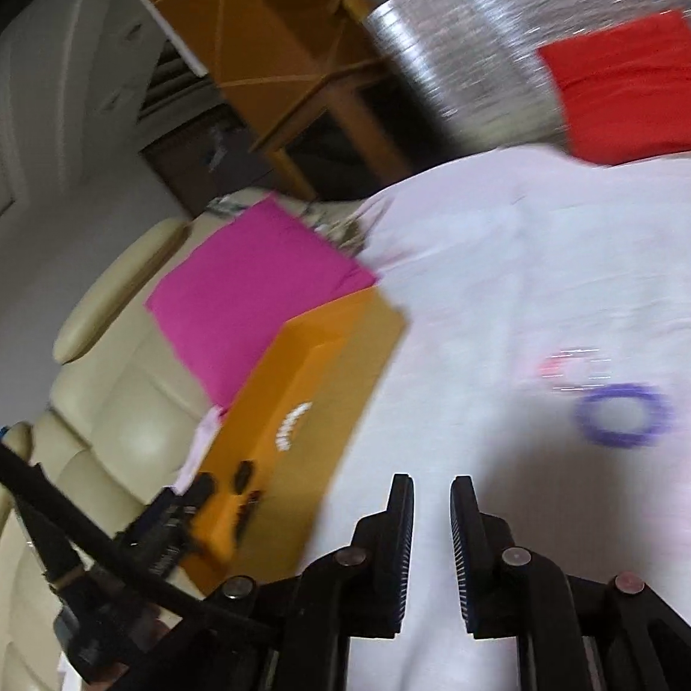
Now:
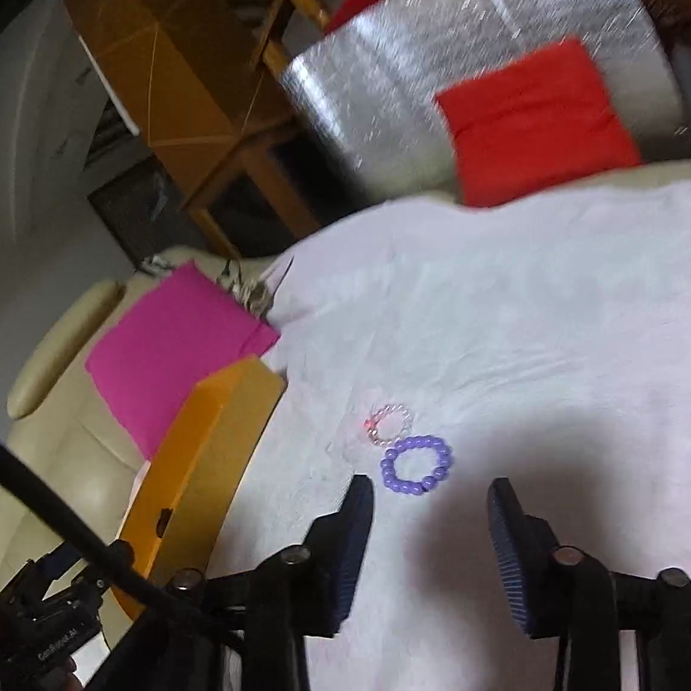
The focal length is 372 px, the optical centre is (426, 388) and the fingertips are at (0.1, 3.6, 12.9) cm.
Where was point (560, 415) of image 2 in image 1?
out of view
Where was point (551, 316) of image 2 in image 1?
out of view
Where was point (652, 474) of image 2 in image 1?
out of view
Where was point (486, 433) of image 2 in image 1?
out of view
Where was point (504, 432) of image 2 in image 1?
out of view
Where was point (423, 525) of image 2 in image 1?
[638, 483]
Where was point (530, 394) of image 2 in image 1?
out of view
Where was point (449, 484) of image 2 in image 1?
[669, 438]
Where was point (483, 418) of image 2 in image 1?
out of view
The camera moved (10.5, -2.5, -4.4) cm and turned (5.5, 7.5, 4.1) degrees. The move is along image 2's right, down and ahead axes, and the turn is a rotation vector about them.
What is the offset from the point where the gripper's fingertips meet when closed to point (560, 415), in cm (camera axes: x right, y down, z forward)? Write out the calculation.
Same point in image 1: out of view, so can't triangulate
Estimated depth ≈ 23.1 cm
Right of the camera ≈ 8.8 cm
Down from the camera ≈ 1.8 cm
Offset = (right, down, depth) − fingertips = (8.8, 1.8, 23.1) − (0.1, 3.6, 12.9) = (8.7, -1.8, 10.2) cm
Would closing now pinch that exact spot? no
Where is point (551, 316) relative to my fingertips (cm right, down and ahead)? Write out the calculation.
Same point in image 1: out of view, so can't triangulate
Estimated depth ≈ 30.3 cm
Right of the camera ≈ 10.8 cm
Down from the camera ≈ -6.3 cm
Offset = (right, down, depth) − fingertips = (10.8, -6.3, 30.3) − (0.1, 3.6, 12.9) = (10.7, -9.9, 17.4) cm
Would closing now pinch that exact spot? no
